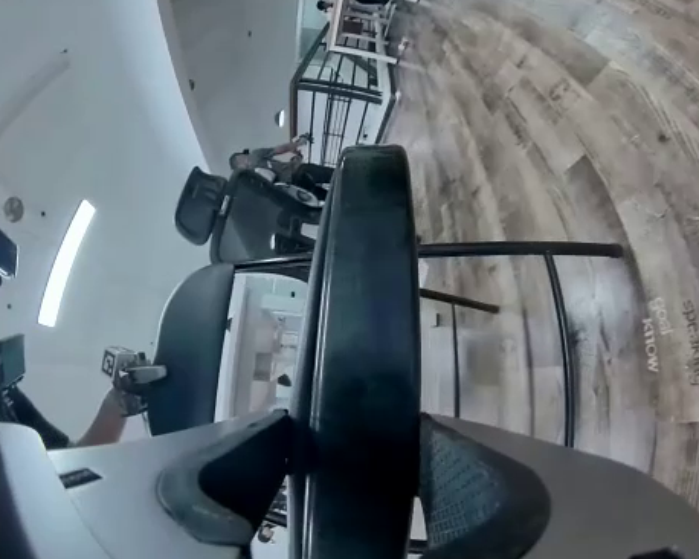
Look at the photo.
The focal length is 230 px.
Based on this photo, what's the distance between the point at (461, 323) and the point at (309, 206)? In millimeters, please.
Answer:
Approximately 892 mm
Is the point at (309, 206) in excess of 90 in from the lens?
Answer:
No
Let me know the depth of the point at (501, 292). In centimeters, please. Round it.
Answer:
Approximately 59 cm
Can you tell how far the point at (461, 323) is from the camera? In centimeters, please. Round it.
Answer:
Approximately 75 cm
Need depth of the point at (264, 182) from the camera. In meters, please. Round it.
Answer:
Approximately 1.03 m
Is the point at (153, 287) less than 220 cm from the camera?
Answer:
No
